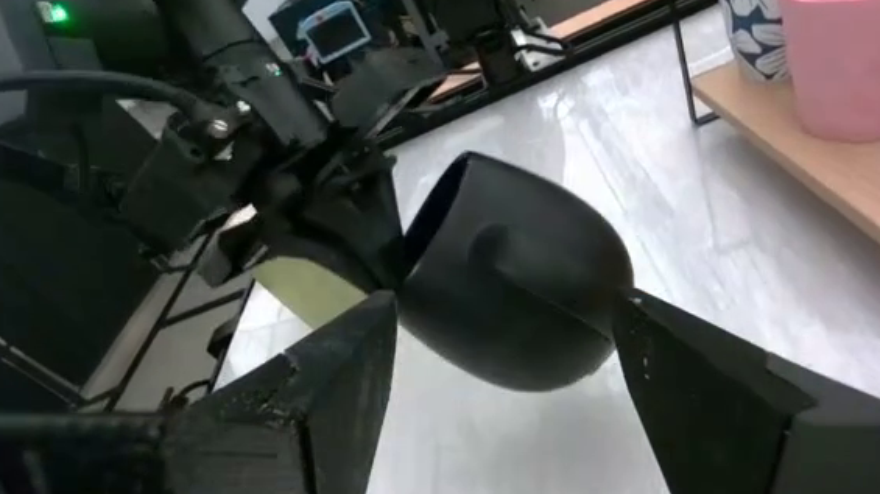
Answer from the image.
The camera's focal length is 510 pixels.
### Considering only the vertical axis of the image, is the pink mug near <844, 24> down or up from the wooden board near <879, 179>?
up

### gripper close to the pink mug near <844, 24>: should it move right or left to back off?
left

### Give the horizontal direction the wooden board near <879, 179> has to move in to be centred in the image.
left

